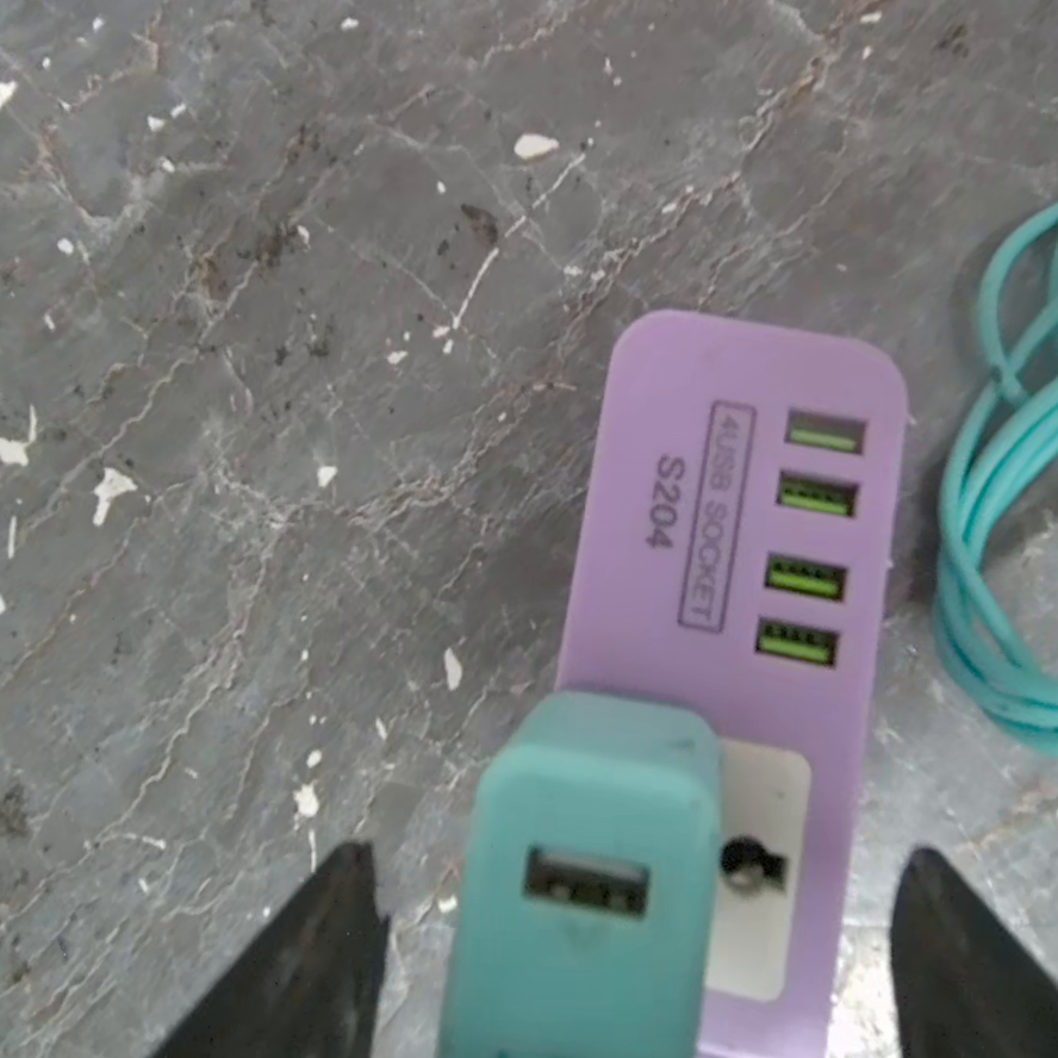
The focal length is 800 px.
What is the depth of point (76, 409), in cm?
17.0
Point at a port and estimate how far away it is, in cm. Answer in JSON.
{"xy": [780, 635], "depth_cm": 10.0}
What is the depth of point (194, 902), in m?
0.16
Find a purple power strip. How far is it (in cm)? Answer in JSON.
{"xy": [685, 530], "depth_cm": 10.2}
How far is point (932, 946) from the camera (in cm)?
8.0
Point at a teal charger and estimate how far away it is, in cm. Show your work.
Pixel: (574, 987)
Edge pixels: (459, 909), (708, 941)
Size in pixels = sqrt((708 - 459)**2 + (941 - 909)**2) = 251 px
Real size ~ 2.3 cm
Depth = focal length * real size / size in pixels = 800 * 2.3 / 251 = 7.3 cm
